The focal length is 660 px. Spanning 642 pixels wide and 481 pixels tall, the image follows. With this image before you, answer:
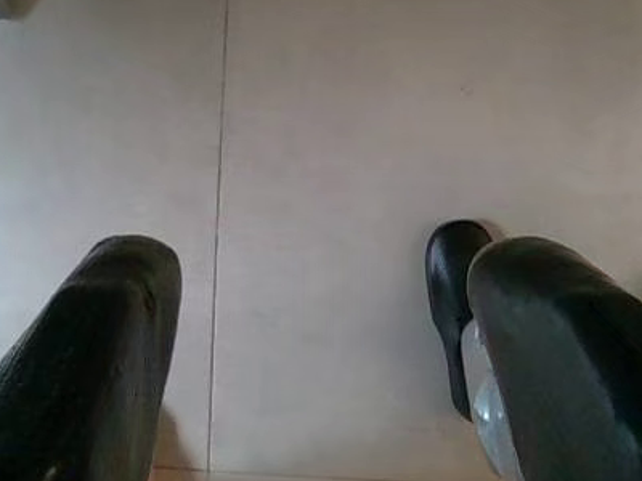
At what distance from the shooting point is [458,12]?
629 millimetres

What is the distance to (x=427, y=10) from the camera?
628mm

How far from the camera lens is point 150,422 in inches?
3.42

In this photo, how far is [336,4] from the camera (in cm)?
62.7

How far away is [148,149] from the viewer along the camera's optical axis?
642 millimetres

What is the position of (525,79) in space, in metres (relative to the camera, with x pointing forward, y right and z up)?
(0.636, 0.195, 0.155)

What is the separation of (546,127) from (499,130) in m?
0.045

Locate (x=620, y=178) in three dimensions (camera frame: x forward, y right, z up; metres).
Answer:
(0.646, 0.287, 0.060)

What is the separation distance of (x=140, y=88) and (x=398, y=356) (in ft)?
1.201

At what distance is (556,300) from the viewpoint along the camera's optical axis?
0.258 ft

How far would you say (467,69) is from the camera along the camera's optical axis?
0.633m

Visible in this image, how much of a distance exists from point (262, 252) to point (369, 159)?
0.139 m

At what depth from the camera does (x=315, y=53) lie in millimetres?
630

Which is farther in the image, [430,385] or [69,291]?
[430,385]

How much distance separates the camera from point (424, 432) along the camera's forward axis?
2.153 ft

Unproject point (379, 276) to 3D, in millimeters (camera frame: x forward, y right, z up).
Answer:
(647, 56, -35)

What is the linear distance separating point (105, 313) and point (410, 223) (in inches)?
22.94

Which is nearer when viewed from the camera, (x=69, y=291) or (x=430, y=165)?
(x=69, y=291)

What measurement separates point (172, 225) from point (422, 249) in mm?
247

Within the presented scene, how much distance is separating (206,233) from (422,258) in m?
0.214
